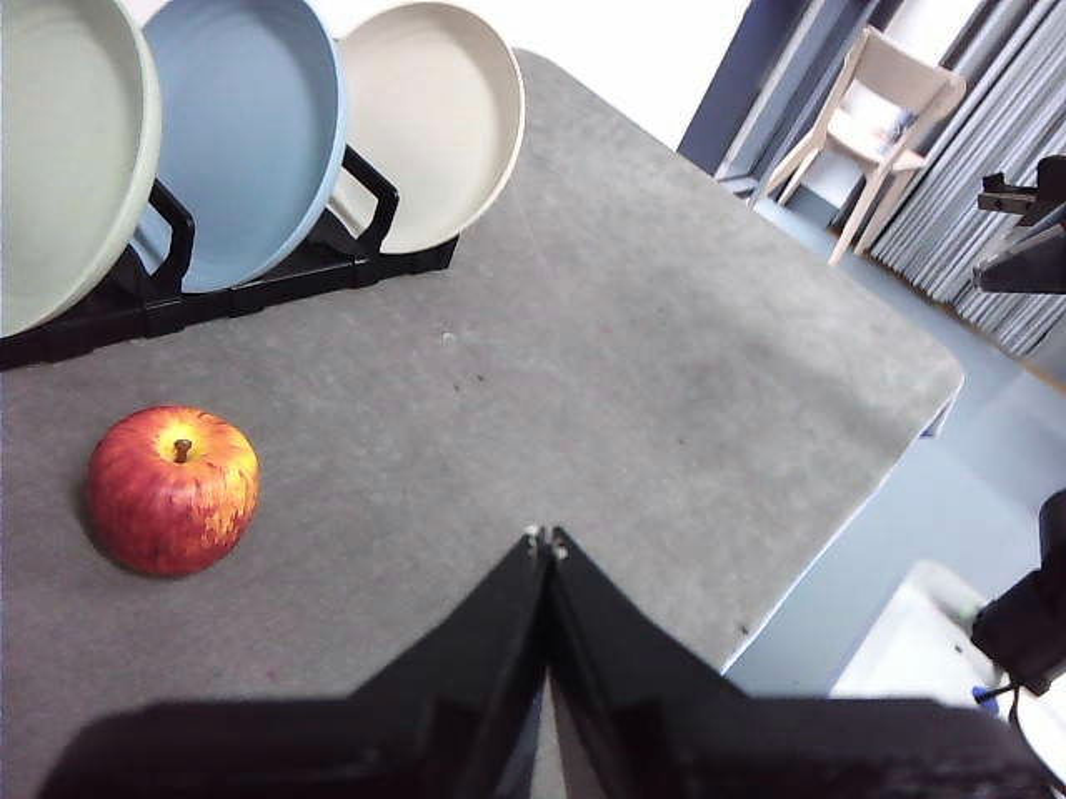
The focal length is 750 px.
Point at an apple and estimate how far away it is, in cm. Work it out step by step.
Location: (172, 488)
Endpoints: (165, 576), (178, 406)
Apparent size = sqrt((178 - 165)^2 + (576 - 406)^2) = 170 px
Real size: about 7.9 cm
Distance = focal length * real size / apparent size = 750 * 7.9 / 170 = 34.9 cm
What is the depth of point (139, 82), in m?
0.379
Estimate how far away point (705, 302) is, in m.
0.784
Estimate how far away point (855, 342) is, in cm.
84.9
